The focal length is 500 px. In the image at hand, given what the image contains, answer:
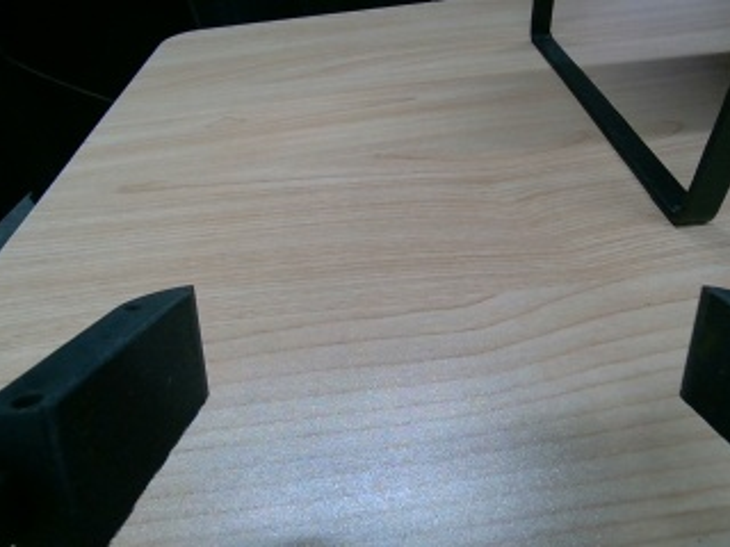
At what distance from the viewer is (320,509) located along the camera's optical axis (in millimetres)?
109

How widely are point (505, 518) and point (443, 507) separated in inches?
0.52

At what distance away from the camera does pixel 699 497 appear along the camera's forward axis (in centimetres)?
10.0

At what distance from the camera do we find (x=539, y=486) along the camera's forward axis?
0.106 meters

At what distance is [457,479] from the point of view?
0.110 meters

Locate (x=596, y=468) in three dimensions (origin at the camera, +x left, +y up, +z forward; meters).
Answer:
(-0.052, -0.044, 0.107)

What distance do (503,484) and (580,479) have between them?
0.056ft

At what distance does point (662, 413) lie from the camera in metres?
0.114

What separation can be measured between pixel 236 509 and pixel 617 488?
8.4 cm

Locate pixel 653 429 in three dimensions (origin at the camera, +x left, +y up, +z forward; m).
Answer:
(-0.068, -0.037, 0.112)

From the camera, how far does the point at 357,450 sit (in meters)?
0.118

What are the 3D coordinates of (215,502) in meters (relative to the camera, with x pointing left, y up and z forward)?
(0.034, -0.052, 0.113)

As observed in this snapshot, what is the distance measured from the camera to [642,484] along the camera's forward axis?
0.339 ft

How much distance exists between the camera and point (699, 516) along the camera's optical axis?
0.320 feet

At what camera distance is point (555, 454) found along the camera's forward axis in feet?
0.364
